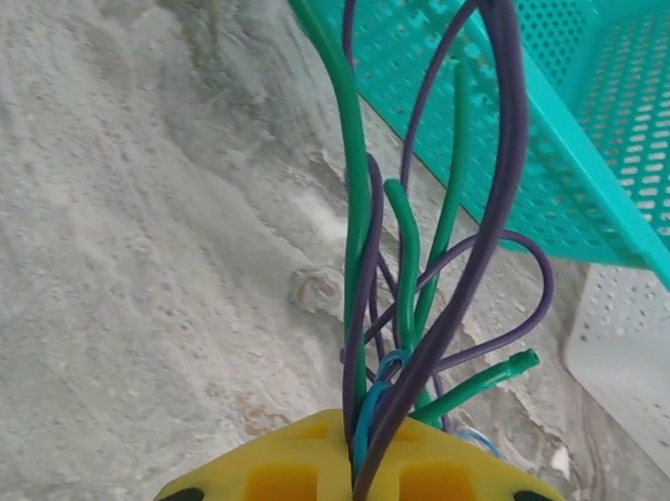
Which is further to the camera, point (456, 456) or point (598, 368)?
point (598, 368)

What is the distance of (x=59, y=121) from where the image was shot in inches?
7.14

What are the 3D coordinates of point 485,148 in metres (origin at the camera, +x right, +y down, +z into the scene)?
(0.071, -0.048, 0.230)

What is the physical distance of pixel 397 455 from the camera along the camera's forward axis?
0.072m

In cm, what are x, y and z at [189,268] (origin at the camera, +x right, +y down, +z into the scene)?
(-5.9, 0.7, 19.8)

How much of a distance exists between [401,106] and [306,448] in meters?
0.203

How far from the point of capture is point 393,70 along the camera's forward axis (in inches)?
8.84

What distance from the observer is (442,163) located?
0.266 m

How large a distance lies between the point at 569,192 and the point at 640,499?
0.929 ft

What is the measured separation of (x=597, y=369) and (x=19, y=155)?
0.317 m

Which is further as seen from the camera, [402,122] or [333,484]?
[402,122]

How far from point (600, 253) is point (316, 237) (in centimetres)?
14.3

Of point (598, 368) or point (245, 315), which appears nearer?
point (245, 315)

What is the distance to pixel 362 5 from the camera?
20.2 cm

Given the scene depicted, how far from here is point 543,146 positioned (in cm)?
19.7

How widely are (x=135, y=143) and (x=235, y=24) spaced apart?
7.9 centimetres

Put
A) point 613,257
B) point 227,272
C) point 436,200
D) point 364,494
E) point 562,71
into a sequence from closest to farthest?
1. point 364,494
2. point 227,272
3. point 613,257
4. point 436,200
5. point 562,71

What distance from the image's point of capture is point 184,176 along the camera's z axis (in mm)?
204

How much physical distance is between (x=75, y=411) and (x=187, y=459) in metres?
0.044

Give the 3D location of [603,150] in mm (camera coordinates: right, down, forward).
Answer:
(183, -69, 327)

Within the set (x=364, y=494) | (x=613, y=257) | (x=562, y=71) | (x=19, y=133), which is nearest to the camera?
(x=364, y=494)

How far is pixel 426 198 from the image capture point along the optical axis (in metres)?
0.280

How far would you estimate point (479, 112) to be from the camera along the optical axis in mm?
211
